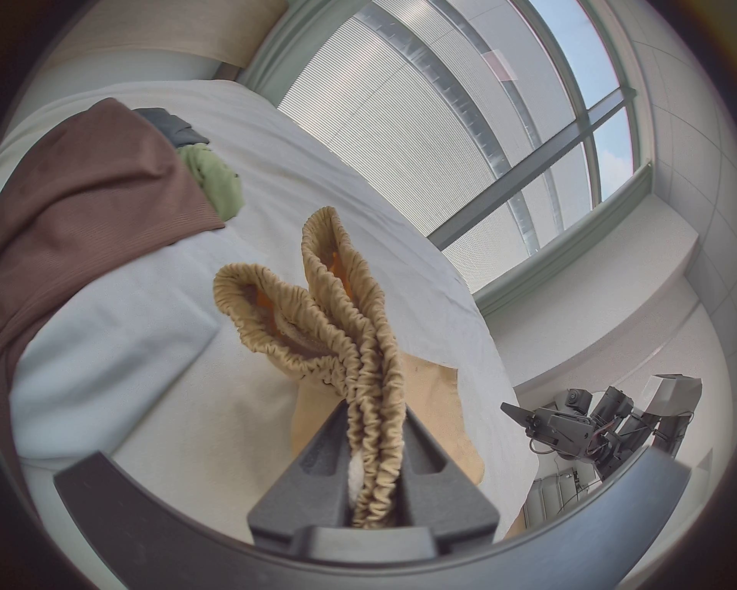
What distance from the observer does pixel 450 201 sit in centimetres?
126.5

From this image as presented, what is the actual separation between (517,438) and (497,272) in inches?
57.02

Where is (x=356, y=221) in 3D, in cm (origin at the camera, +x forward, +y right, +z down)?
(49.4, -3.2, -19.2)

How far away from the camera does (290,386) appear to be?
0.17m

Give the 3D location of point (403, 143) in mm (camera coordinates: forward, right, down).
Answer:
(967, 202, -883)

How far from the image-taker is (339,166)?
0.72 meters

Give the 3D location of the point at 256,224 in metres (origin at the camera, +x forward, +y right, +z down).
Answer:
(0.246, -0.156, -0.100)

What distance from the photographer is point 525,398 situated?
5.524 feet

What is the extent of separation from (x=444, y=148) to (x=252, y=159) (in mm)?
1157

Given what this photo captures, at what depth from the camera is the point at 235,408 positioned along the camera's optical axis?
0.13 meters

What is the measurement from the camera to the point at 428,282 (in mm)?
675

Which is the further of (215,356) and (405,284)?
(405,284)

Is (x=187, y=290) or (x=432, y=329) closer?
(x=187, y=290)

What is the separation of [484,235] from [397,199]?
0.73 m

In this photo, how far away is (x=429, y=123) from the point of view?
88.6 centimetres

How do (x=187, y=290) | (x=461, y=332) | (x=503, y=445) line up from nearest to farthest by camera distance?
(x=187, y=290)
(x=503, y=445)
(x=461, y=332)

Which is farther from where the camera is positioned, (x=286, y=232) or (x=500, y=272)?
(x=500, y=272)

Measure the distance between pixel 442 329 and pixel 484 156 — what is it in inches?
49.68

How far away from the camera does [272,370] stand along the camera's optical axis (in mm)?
170

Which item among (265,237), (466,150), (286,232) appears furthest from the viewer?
(466,150)

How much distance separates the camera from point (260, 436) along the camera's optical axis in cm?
12.9

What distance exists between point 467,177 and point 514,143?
43.9 cm

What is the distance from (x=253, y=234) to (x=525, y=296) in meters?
2.26
